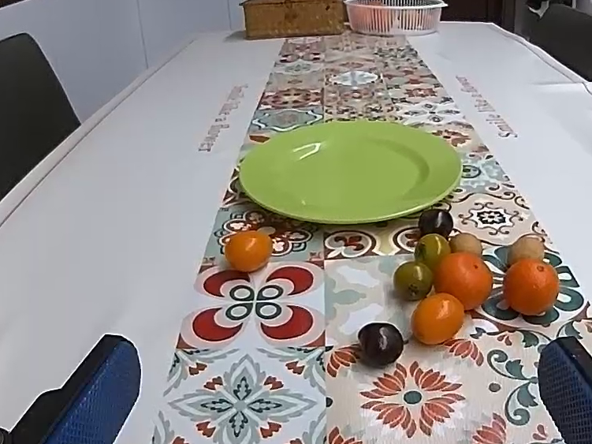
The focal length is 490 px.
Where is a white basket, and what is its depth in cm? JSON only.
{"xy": [377, 16], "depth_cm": 116.0}
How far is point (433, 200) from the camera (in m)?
0.41
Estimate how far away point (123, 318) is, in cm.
32.8
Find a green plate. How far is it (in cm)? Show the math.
Position in the image: (333, 173)
Endpoints: (240, 171), (459, 171)
Size in pixels = 459 − 240 = 219 px
Physical size ≈ 21.9 cm
Depth = focal length × physical size / size in pixels = 490 × 21.9 / 219 = 49.0 cm
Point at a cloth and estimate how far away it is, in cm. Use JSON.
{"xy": [92, 248], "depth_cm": 41.1}
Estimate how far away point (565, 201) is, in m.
0.44
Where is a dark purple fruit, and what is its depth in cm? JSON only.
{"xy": [381, 343], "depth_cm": 28.1}
